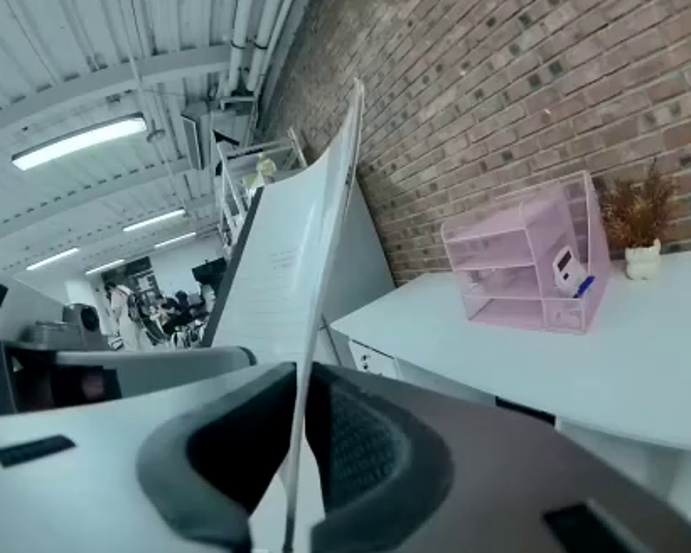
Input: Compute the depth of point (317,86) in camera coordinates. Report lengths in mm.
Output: 1360 millimetres.
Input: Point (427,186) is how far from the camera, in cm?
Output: 110.1 centimetres.
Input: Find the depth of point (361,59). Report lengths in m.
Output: 1.011 metres.
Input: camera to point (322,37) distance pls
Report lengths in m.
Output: 1.112 metres.
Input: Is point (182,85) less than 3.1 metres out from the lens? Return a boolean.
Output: True
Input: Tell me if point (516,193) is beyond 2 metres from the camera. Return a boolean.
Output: False
